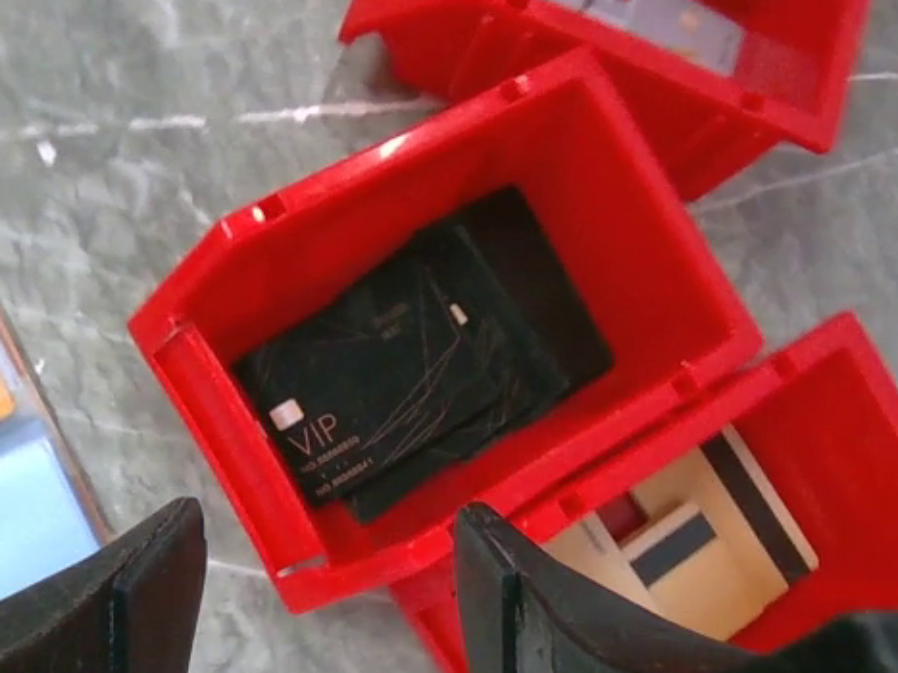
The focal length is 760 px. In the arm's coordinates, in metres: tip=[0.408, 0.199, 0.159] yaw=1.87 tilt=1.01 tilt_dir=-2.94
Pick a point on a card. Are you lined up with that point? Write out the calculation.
Card: at (362, 385)
Where the gripper would land if lowered vertically: (299, 511)
Gap right in the picture ≈ 0.026 m
Gap up in the picture ≈ 0.048 m
Picture right, in the arm's axes = (cos(yaw), sin(yaw)) = (cos(1.87), sin(1.87)) = (-0.295, 0.956)
Picture up, in the arm's axes = (-sin(yaw), cos(yaw)) = (-0.956, -0.295)
Move = gap right × picture right + gap up × picture up = 0.026 × (-0.295, 0.956) + 0.048 × (-0.956, -0.295) = (-0.054, 0.011) m
Target = tip + move = (0.408, 0.199) + (-0.054, 0.011) = (0.354, 0.210) m
Distance to move = √((-0.054)² + 0.011²) = 0.055 m
Lined up (within 0.02 m)? 0.055 ≥ 0.02, so no
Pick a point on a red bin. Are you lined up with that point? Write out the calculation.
Red bin: at (464, 33)
Where the gripper would land if lowered vertically: (299, 511)
Gap right in the picture ≈ 0.056 m
Gap up in the picture ≈ 0.170 m
Picture right, in the arm's axes = (cos(yaw), sin(yaw)) = (cos(1.87), sin(1.87)) = (-0.295, 0.956)
Picture up, in the arm's axes = (-sin(yaw), cos(yaw)) = (-0.956, -0.295)
Move = gap right × picture right + gap up × picture up = 0.056 × (-0.295, 0.956) + 0.170 × (-0.956, -0.295) = (-0.179, 0.003) m
Target = tip + move = (0.408, 0.199) + (-0.179, 0.003) = (0.229, 0.202) m
Distance to move = √((-0.179)² + 0.003²) = 0.179 m
Lined up (within 0.02 m)? 0.179 ≥ 0.02, so no
